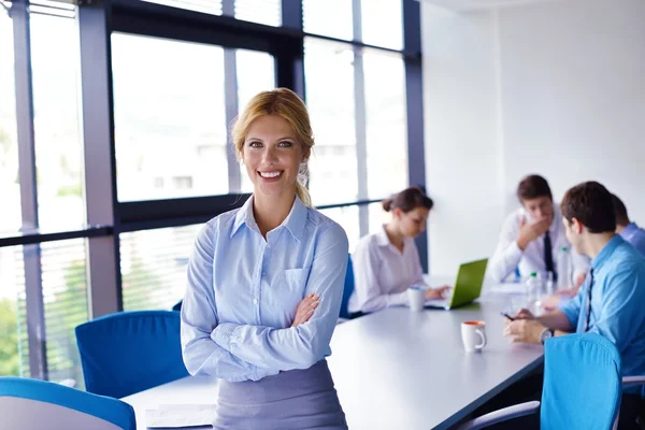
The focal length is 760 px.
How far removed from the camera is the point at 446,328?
349 cm

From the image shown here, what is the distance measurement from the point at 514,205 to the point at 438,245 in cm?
87

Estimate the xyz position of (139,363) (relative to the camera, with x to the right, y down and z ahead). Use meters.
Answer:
(-0.70, 0.57, 2.90)

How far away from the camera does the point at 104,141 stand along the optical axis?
3.95m

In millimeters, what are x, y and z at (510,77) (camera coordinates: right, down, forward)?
(1677, -1225, 6785)

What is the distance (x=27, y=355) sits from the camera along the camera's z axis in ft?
12.5

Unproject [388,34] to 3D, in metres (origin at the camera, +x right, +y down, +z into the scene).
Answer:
(0.60, -1.62, 6.85)

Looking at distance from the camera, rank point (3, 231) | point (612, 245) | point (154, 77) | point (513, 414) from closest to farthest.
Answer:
1. point (513, 414)
2. point (612, 245)
3. point (3, 231)
4. point (154, 77)

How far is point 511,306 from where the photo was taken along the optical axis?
3.92 metres

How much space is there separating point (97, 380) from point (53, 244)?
1.34m

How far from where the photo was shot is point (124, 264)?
4.21 m

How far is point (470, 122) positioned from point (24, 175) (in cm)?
436

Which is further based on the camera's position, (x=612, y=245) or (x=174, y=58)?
(x=174, y=58)

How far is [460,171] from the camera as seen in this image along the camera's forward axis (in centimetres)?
713

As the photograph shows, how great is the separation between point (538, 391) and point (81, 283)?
2.39 metres

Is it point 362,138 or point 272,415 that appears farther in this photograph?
point 362,138

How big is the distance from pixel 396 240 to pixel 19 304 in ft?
6.85

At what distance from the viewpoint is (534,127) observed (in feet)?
22.1

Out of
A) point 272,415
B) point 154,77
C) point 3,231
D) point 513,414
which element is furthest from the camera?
point 154,77

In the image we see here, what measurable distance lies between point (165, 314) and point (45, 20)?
1.84 metres

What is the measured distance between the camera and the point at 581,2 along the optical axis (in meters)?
6.41

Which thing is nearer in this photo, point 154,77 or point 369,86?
point 154,77

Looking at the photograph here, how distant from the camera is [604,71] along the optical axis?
20.9 ft
